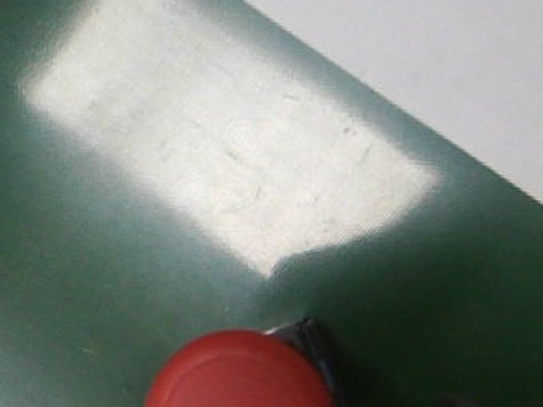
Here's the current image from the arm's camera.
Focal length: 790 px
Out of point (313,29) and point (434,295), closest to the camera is point (434,295).
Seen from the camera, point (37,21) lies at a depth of 24 cm.
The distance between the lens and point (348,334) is 22 cm.
